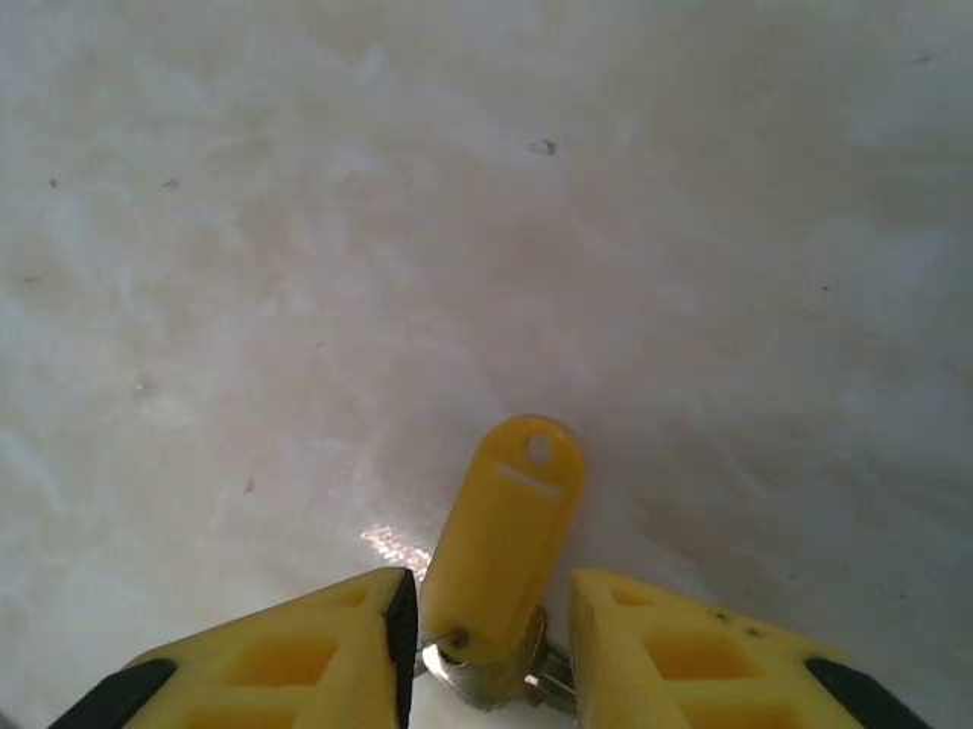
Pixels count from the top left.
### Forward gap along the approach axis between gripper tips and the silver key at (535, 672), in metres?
approximately 0.008 m

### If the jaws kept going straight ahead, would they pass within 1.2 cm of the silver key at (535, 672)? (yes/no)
no

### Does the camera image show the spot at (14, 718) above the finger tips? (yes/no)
no

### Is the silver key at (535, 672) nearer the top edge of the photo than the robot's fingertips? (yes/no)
no

